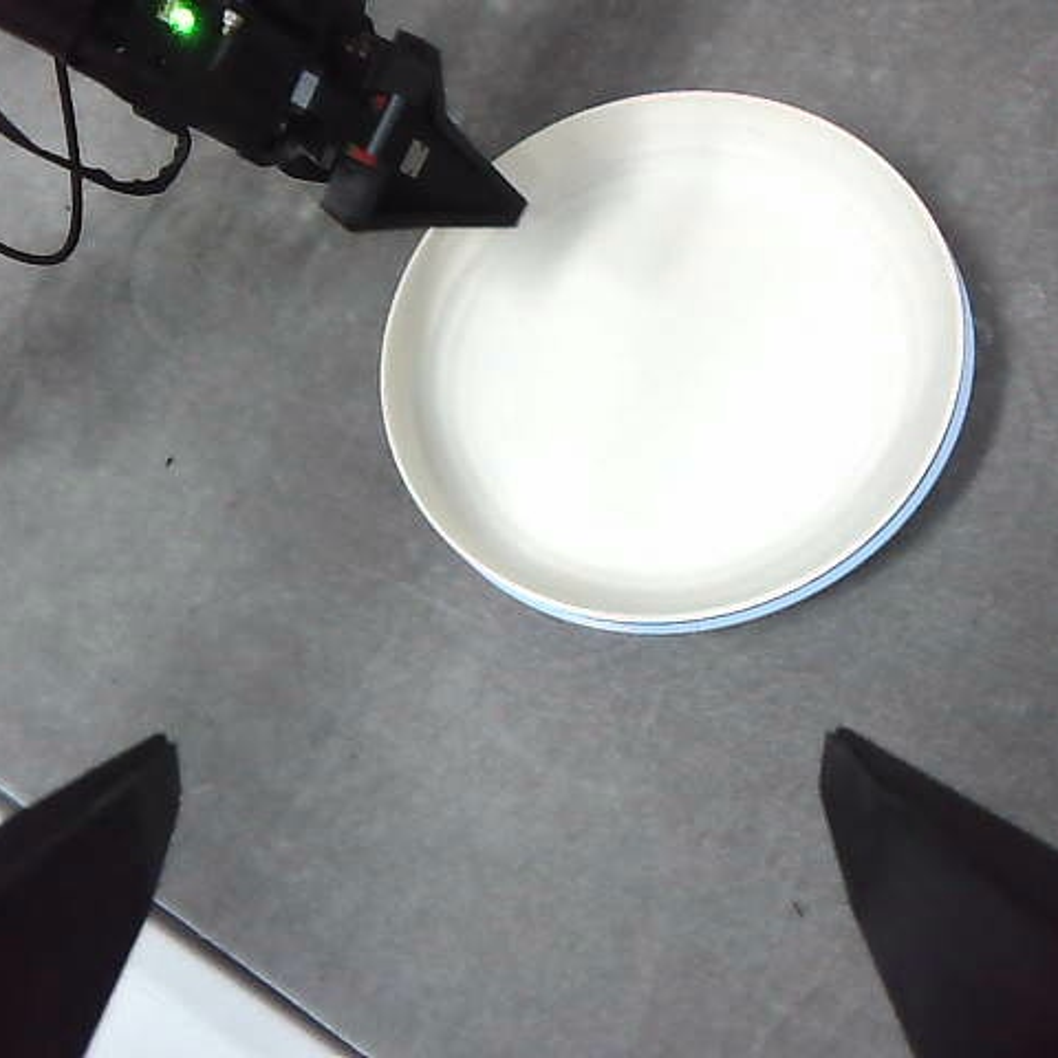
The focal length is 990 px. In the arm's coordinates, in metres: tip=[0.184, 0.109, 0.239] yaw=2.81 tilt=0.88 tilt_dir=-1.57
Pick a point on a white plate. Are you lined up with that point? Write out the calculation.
White plate: at (679, 353)
Where the gripper would land if lowered straight down: (757, 906)
Offset right in the picture ≈ -0.006 m
Offset up in the picture ≈ 0.195 m
Picture right, in the arm's axes = (cos(yaw), sin(yaw)) = (cos(2.81), sin(2.81)) = (-0.946, 0.326)
Picture up, in the arm's axes = (-sin(yaw), cos(yaw)) = (-0.326, -0.946)
Move = offset right × picture right + offset up × picture up = -0.006 × (-0.946, 0.326) + 0.195 × (-0.326, -0.946) = (-0.058, -0.186) m
Goal = tip + move = (0.184, 0.109) + (-0.058, -0.186) = (0.126, -0.077) m
Distance to move = √((-0.058)² + (-0.186)²) = 0.195 m
Lined up (within 0.02 m)? 0.195 ≥ 0.02, so no
